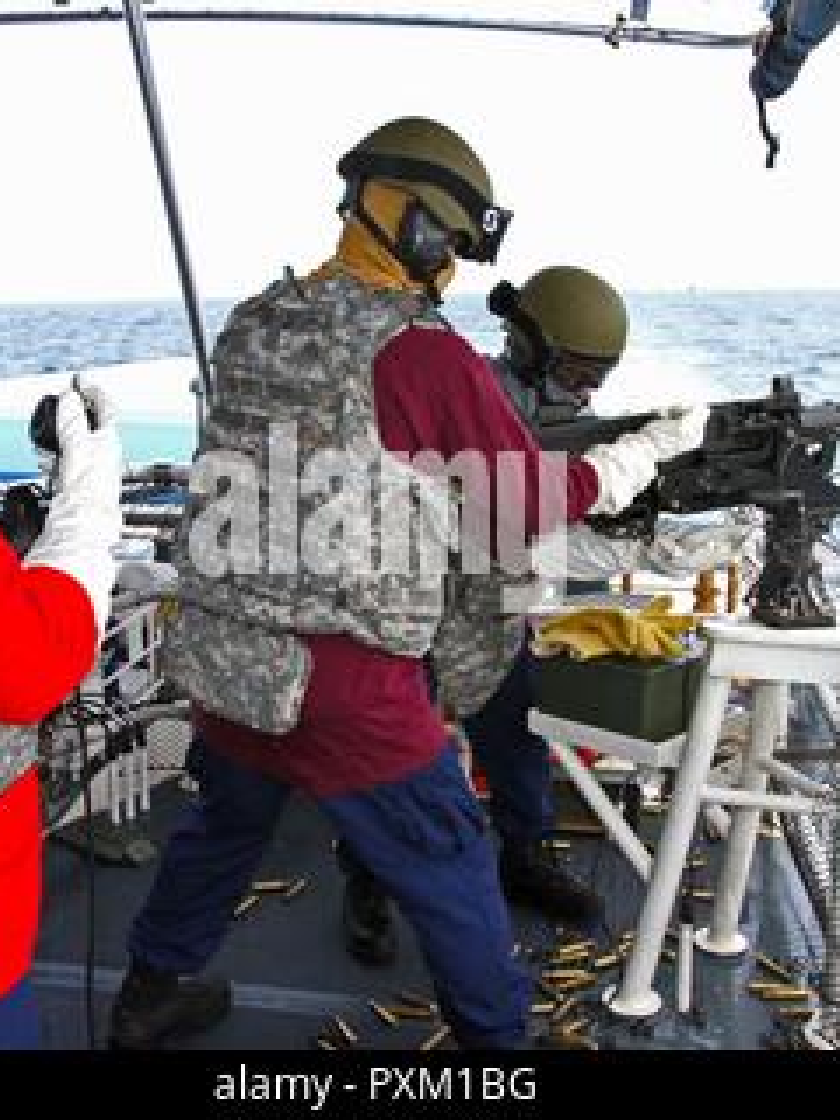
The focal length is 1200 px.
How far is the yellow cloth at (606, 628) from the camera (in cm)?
283.0
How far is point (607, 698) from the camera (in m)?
2.758
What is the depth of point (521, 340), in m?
3.533
